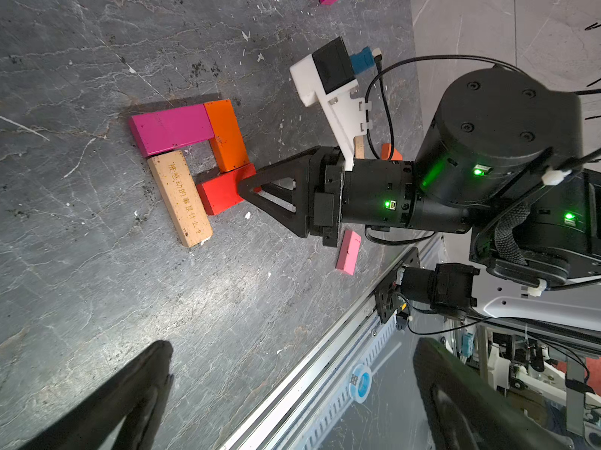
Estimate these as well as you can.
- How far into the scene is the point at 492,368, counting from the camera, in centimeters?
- 117.5 centimeters
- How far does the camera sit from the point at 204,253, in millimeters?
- 239 millimeters
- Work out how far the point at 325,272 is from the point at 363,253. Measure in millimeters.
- 109 millimeters
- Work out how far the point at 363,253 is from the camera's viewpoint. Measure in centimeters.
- 45.0 centimeters
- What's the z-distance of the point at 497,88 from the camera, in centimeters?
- 14.1 centimeters
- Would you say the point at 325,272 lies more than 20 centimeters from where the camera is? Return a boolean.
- True
